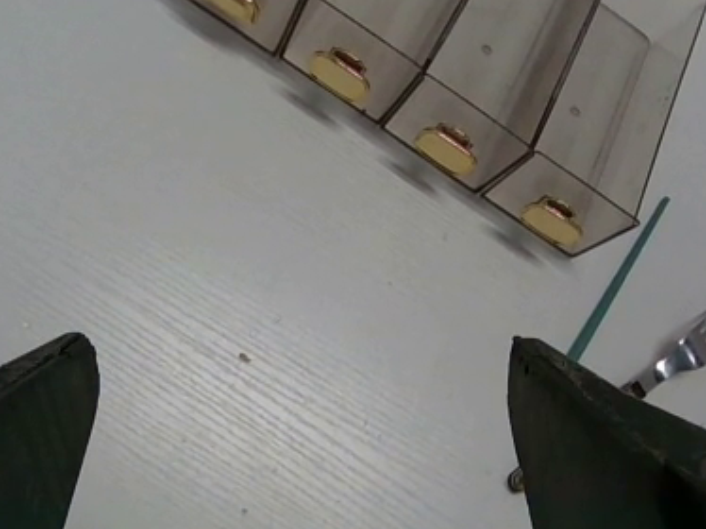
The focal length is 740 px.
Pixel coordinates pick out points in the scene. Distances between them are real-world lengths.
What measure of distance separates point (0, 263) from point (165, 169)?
0.103 m

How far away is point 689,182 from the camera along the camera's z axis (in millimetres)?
568

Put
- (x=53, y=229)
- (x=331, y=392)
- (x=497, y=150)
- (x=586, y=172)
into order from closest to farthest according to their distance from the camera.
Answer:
(x=53, y=229) < (x=331, y=392) < (x=497, y=150) < (x=586, y=172)

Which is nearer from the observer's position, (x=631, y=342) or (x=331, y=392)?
(x=331, y=392)

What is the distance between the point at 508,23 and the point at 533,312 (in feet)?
0.726

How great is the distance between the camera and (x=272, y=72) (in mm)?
466

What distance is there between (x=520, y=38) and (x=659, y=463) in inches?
20.18

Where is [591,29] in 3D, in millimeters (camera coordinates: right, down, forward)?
(185, -183, 582)

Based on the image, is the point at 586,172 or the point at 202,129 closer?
the point at 202,129

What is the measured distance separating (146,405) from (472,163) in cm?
23.5

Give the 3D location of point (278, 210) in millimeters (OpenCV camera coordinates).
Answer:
(-44, -32, 437)

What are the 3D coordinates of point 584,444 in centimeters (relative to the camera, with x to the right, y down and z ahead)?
(3.2, 2.5, 10.5)

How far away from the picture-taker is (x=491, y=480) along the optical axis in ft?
1.414

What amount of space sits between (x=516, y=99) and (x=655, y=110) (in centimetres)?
9.4

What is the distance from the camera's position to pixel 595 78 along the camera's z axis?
1.860 feet

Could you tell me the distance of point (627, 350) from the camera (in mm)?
496

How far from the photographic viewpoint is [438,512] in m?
0.413

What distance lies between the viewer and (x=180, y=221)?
0.414 m

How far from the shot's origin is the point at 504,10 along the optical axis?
1.821 feet

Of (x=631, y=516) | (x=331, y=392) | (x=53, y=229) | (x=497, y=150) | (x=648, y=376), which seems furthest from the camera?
(x=648, y=376)

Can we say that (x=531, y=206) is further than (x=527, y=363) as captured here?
Yes

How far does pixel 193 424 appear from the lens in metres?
0.381

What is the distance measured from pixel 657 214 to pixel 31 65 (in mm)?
431
